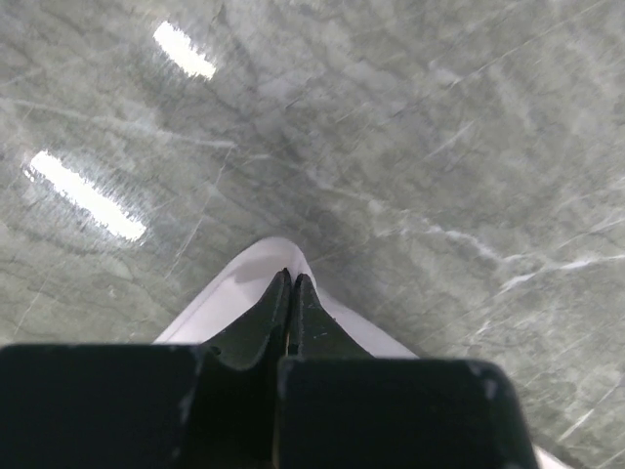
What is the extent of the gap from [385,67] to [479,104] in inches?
2.00

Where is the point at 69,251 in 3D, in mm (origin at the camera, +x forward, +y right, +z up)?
(164, -104, -6)

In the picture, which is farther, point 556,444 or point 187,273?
point 556,444

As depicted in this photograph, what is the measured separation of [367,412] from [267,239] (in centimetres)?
15.2

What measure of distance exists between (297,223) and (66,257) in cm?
10.2

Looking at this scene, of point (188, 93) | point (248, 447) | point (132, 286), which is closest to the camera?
point (248, 447)

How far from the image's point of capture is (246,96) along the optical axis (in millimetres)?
158

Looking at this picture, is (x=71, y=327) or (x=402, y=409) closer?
(x=402, y=409)

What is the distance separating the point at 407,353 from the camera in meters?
0.219

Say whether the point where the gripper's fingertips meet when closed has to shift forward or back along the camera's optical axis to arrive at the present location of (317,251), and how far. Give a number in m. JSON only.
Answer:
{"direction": "forward", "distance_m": 0.038}

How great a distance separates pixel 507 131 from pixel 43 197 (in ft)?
0.696

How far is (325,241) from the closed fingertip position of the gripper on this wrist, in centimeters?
4.2

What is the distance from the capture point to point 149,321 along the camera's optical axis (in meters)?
0.182

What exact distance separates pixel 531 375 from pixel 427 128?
0.181 m

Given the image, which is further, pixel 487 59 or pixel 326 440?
pixel 487 59

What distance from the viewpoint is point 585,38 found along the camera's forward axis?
0.179 m

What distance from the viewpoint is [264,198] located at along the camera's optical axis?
17.4 cm

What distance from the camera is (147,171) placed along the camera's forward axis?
160mm

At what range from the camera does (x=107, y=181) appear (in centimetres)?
15.8

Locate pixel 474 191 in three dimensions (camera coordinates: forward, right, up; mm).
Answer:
(194, 83, 23)

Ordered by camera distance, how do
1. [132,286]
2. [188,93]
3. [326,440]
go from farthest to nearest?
1. [132,286]
2. [188,93]
3. [326,440]

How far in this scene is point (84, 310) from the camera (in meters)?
0.174

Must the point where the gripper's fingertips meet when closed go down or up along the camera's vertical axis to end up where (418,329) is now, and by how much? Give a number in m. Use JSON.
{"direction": "down", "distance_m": 0.035}

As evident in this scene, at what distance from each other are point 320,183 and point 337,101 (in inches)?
1.44

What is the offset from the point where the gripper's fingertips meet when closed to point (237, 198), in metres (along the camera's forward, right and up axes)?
(0.022, -0.027, 0.035)

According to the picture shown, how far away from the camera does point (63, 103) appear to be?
0.146m

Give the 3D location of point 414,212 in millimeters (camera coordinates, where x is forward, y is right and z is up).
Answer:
(191, 52, 12)
